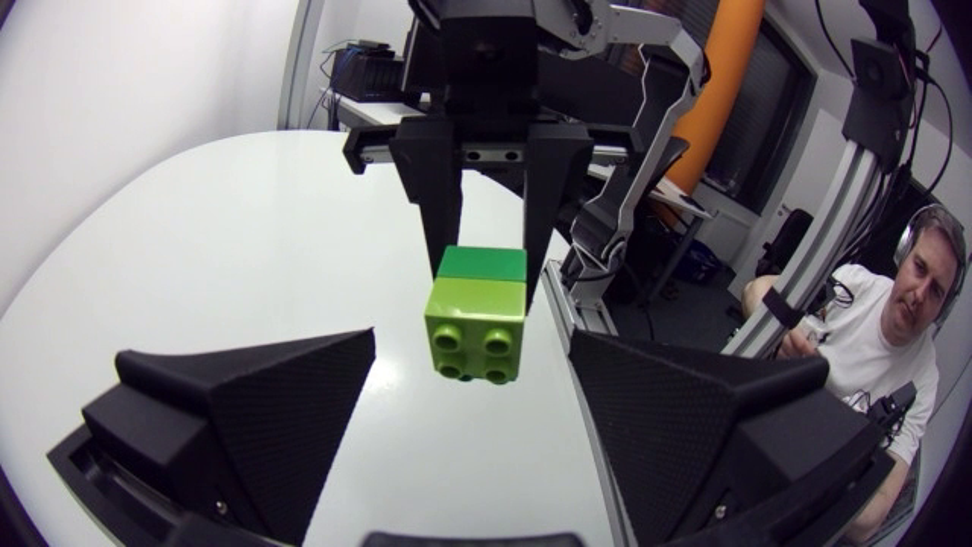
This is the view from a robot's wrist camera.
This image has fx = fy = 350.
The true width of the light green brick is 29 millimeters.
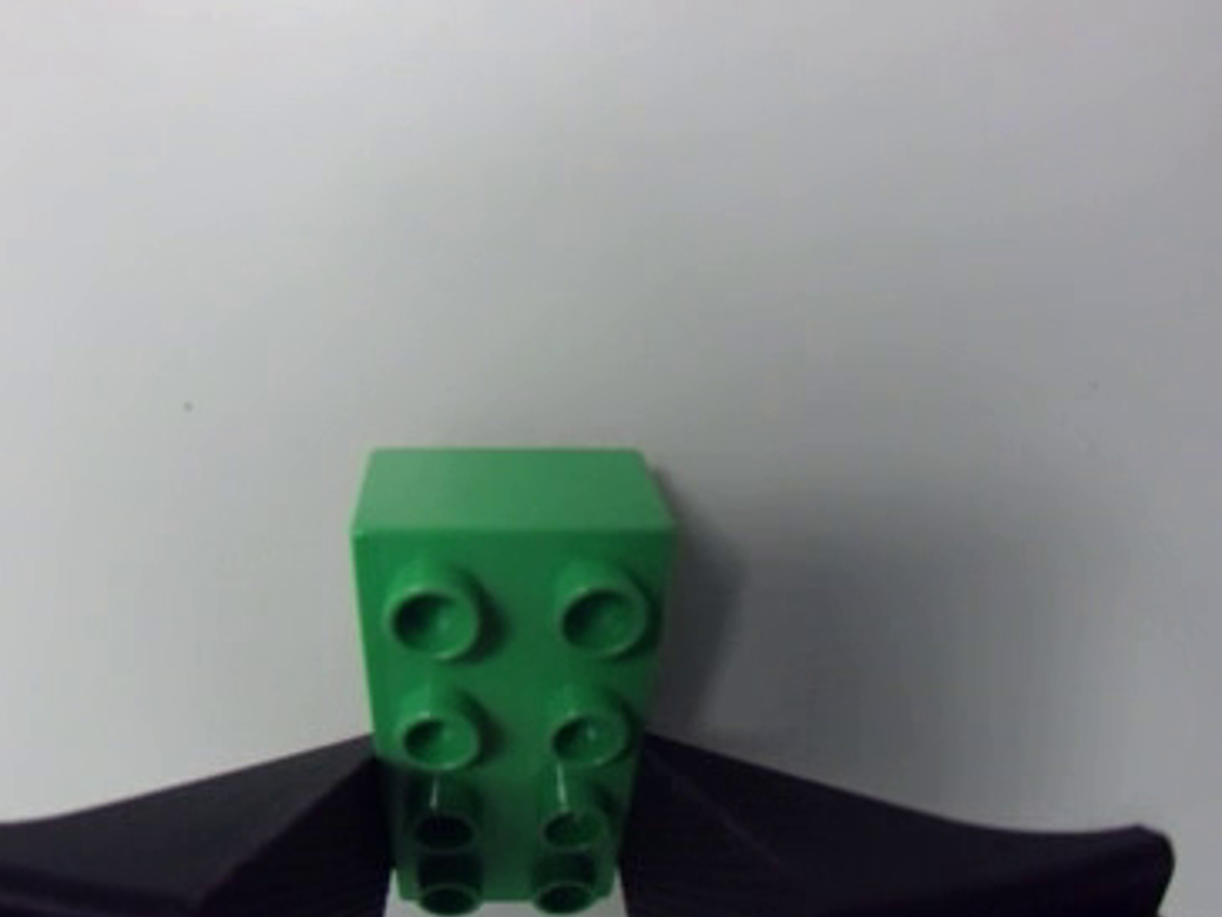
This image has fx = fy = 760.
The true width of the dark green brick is 32 millimeters.
